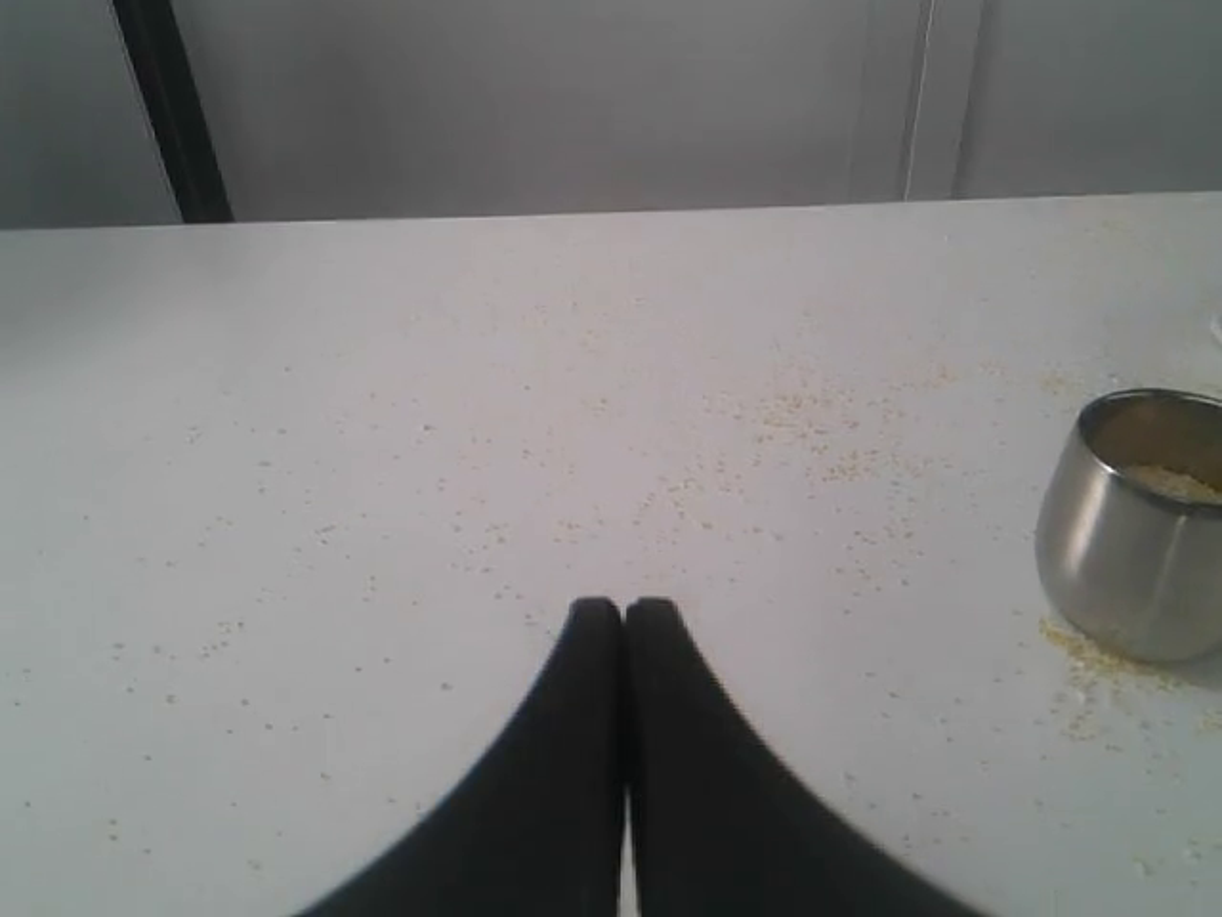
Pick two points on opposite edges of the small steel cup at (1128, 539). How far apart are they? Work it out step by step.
True size ≈ 9.2 cm
Opposite edges: (1128, 392), (1128, 656)
Size in the image = 656 − 392 = 264 px
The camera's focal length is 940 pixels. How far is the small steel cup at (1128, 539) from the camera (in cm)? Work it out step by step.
Distance = focal length × true size / size in the image = 940 × 9.2 / 264 = 32.8 cm
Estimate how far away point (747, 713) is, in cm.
32.1
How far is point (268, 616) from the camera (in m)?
0.370
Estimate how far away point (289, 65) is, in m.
1.025
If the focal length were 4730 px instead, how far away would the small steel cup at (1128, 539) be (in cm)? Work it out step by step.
Distance = focal length × true size / size in the image = 4730 × 9.2 / 264 = 164.8 cm
